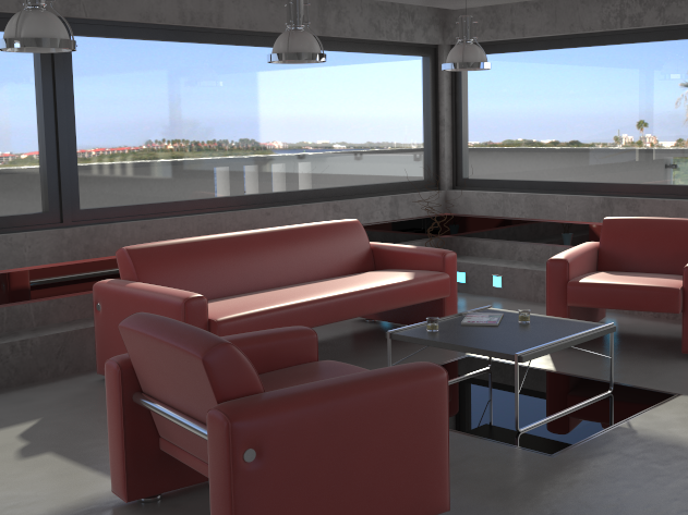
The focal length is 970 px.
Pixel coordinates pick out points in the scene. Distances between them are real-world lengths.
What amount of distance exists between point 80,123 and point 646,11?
4.77 meters

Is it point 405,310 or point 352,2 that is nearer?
point 405,310

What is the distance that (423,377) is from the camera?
12.9 ft

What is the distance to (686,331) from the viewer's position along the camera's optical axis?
21.6 feet

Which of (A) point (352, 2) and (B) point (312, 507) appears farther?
(A) point (352, 2)

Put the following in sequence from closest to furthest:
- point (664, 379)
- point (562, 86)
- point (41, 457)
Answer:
point (41, 457), point (664, 379), point (562, 86)

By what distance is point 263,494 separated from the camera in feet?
11.6

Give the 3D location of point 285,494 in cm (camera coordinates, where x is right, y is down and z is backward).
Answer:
(-21, 87, -358)

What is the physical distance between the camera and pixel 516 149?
950cm

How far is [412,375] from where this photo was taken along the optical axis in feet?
12.8

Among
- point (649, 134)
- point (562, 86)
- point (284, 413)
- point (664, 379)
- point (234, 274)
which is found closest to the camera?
point (284, 413)

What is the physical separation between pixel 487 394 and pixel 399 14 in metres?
4.62

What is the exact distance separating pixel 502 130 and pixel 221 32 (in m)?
3.14

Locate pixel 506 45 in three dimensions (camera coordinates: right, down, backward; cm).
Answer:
(160, -209, -937)

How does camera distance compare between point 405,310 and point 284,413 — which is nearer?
point 284,413

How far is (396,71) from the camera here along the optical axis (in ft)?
31.2

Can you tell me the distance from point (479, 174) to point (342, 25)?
86.5 inches

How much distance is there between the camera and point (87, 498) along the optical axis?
450cm

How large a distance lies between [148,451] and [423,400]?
1287 millimetres

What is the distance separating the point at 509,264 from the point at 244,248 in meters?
3.15

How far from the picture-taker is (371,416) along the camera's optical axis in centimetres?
377

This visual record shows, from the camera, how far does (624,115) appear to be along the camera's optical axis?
339 inches

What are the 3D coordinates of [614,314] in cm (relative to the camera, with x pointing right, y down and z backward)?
(233, 49, -822)
